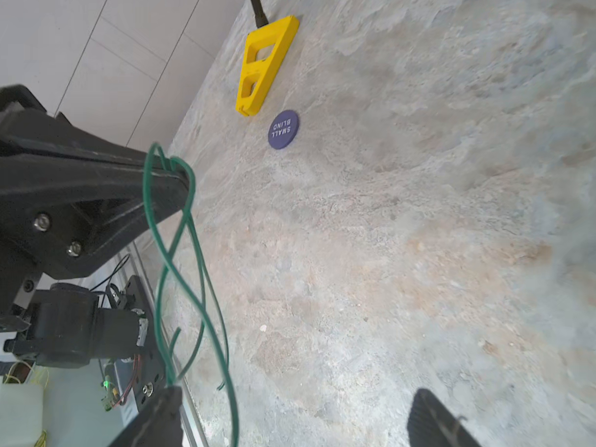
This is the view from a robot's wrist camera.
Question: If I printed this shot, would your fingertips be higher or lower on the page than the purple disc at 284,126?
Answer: Lower

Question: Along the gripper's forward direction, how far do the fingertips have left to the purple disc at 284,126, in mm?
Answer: Roughly 358mm

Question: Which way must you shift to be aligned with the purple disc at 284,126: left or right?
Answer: Left

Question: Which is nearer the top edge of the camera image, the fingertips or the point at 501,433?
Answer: The fingertips

